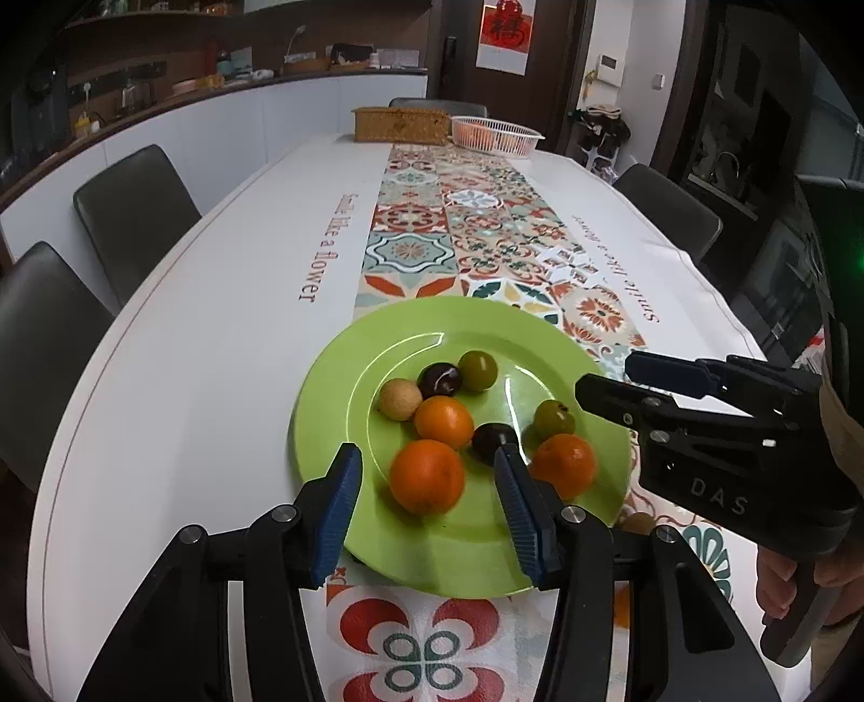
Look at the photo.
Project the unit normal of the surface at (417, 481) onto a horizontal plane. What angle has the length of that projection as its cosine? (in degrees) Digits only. 61
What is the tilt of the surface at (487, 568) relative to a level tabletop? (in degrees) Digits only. 17
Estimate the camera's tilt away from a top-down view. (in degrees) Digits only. 43
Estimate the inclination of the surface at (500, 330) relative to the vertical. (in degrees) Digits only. 73
